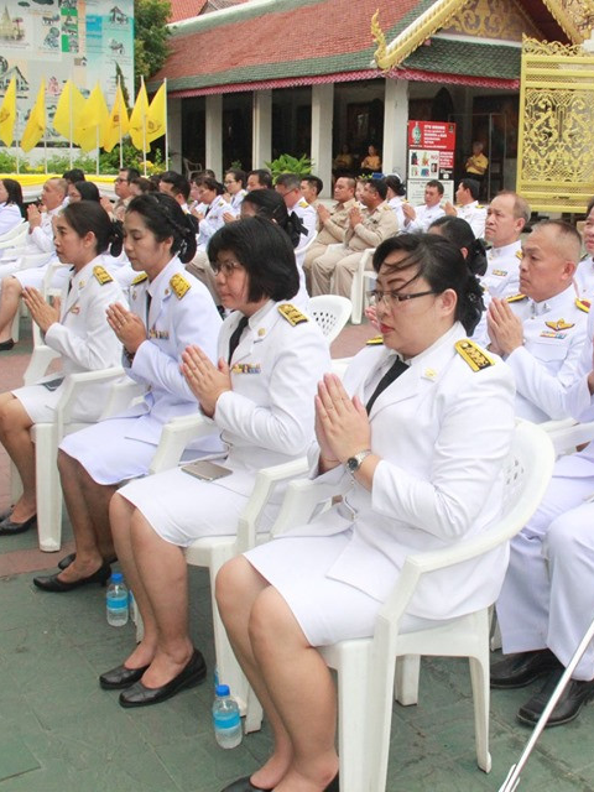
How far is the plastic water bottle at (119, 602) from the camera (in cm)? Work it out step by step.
Endpoints: (117, 571), (118, 627)
Actual size ≈ 18.5 cm
Size in the image = sqrt((118 - 117)^2 + (627 - 571)^2) = 56 px
Focal length ≈ 1010 px
Depth = focal length * actual size / size in the image = 1010 * 18.5 / 56 = 333.7 cm
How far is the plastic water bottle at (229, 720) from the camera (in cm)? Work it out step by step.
Endpoints: (224, 683), (229, 749)
Actual size ≈ 17.5 cm
Size in the image = sqrt((229 - 224)^2 + (749 - 683)^2) = 66 px
Depth = focal length * actual size / size in the image = 1010 * 17.5 / 66 = 267.8 cm
